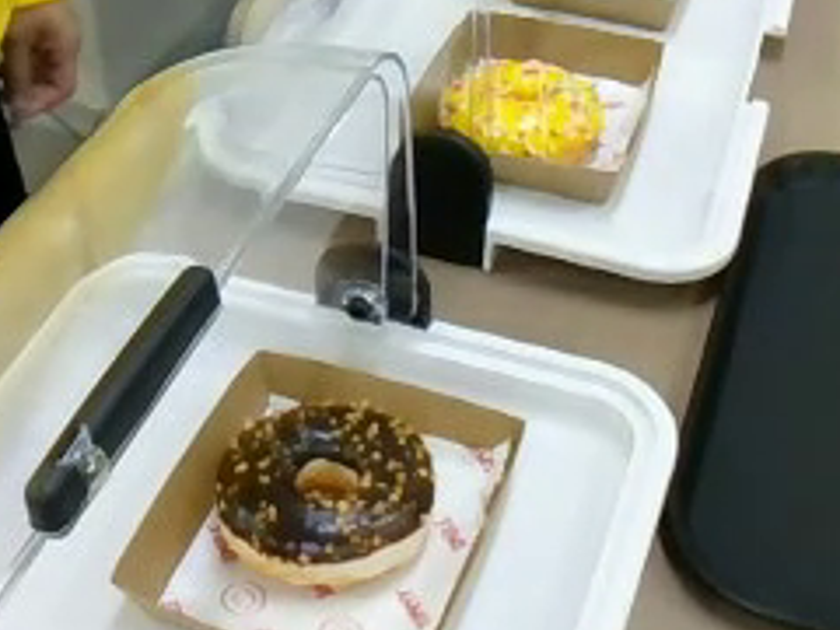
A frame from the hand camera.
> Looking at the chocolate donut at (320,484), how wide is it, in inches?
3.5 inches
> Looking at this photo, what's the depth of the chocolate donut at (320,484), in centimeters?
52.9 centimeters
